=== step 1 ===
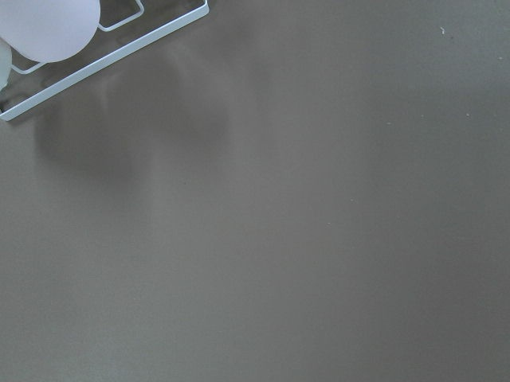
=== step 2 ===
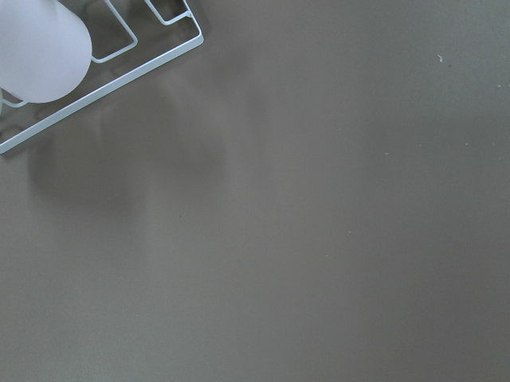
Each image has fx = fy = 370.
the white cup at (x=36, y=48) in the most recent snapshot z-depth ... 23.3 centimeters
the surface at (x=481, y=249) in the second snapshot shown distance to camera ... 33.8 centimeters
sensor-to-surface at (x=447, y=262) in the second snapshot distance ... 33.8 centimeters
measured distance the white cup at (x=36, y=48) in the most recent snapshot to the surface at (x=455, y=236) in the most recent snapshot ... 36.3 centimeters
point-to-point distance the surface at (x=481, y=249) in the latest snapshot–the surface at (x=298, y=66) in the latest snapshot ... 23.9 centimeters
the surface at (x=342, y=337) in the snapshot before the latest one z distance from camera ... 33.8 centimeters
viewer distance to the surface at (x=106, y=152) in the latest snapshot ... 35.2 centimeters
